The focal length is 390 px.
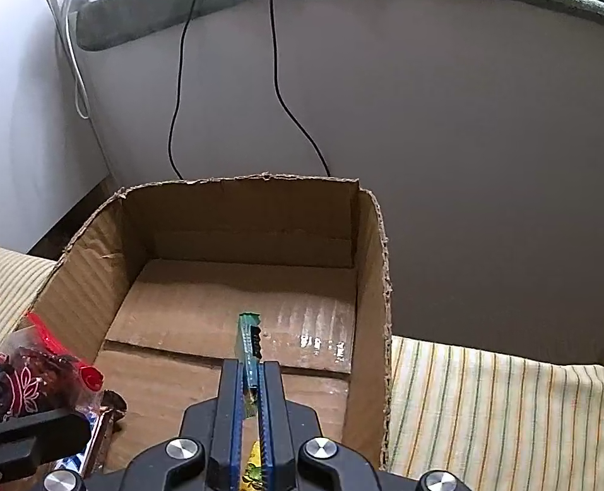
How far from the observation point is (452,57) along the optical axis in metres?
0.363

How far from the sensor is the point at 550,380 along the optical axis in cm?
17.7

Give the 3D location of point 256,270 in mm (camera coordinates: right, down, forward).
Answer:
(-30, 16, 256)

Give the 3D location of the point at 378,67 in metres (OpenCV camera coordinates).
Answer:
(0.090, -0.198, 0.399)

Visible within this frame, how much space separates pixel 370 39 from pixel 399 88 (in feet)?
0.209

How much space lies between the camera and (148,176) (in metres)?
0.610

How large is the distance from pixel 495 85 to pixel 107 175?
25.50 inches

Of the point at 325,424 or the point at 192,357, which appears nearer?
the point at 325,424

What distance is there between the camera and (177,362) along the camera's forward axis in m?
0.205

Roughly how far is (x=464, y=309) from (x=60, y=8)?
80.5cm

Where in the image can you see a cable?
(179, 82)

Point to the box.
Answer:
(370, 279)

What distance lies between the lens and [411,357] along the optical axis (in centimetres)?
20.4

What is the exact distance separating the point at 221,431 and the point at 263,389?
0.024 m

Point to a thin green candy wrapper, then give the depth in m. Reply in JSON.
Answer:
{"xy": [247, 339], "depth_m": 0.123}

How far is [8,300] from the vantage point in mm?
254

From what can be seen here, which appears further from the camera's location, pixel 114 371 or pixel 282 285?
pixel 282 285

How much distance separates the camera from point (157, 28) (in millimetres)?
436

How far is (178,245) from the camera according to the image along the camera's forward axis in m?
0.264

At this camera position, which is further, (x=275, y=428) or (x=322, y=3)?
(x=322, y=3)
